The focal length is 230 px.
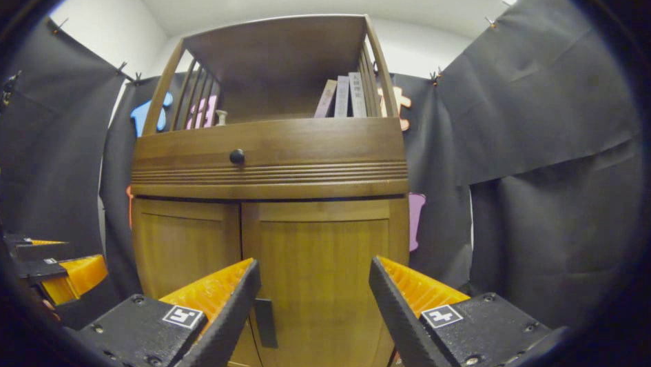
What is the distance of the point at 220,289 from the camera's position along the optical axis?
101 millimetres

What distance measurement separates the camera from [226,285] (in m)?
0.11

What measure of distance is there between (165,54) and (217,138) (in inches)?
101.68

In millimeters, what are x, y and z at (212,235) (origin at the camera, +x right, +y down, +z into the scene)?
(-191, 103, 330)

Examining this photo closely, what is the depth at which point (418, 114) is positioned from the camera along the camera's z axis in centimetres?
104.8

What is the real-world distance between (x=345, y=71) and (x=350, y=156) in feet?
1.85

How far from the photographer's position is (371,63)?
530 mm

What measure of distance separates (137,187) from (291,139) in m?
0.34

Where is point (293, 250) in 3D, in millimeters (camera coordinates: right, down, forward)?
(-49, 120, 327)

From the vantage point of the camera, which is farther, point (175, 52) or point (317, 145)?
point (175, 52)

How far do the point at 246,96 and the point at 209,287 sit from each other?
0.85m

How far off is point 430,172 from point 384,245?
80.3cm

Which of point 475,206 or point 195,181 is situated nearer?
point 195,181

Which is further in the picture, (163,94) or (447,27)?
(447,27)

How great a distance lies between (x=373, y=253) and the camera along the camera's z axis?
323mm

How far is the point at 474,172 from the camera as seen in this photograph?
31.04 inches

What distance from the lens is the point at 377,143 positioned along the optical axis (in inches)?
13.64

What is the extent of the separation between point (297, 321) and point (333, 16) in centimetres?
84.8

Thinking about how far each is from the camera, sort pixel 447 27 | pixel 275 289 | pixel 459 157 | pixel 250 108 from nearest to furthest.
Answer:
pixel 275 289 < pixel 250 108 < pixel 459 157 < pixel 447 27

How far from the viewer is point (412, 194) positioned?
38.40 inches

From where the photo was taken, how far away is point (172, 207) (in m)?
0.33

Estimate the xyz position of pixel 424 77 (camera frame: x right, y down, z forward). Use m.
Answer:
(0.644, -0.756, 1.153)

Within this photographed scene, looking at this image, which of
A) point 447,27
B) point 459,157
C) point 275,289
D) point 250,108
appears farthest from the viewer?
point 447,27
